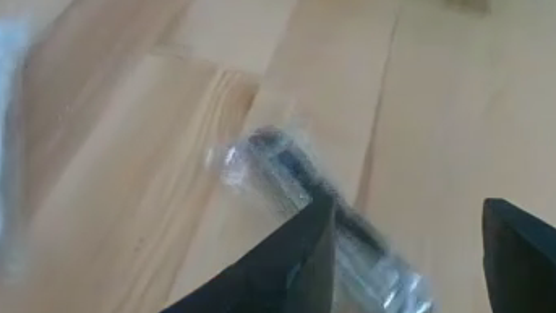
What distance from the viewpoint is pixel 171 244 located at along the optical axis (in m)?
0.158

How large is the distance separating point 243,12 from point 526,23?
0.445 feet

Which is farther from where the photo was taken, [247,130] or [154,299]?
[247,130]

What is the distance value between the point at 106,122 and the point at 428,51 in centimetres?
13.0

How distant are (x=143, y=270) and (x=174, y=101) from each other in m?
0.062

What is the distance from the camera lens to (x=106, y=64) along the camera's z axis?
0.197 metres

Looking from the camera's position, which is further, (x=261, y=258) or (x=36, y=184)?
(x=36, y=184)

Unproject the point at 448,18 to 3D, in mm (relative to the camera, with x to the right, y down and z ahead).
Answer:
(79, -64, 234)

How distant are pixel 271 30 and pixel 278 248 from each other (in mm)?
150

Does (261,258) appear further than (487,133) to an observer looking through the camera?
No

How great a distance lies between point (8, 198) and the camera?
15.7 cm

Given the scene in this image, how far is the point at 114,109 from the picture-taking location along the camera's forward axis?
18.5 cm

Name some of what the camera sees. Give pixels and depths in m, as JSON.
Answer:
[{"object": "thin silvery tube", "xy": [367, 263], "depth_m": 0.157}]

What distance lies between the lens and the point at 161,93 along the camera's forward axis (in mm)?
191

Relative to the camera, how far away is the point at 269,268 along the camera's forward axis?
0.244 ft

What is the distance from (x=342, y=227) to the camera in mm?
163

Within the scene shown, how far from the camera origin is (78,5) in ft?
0.700

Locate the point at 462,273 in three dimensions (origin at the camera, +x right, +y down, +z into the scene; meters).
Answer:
(0.058, 0.037, 0.158)
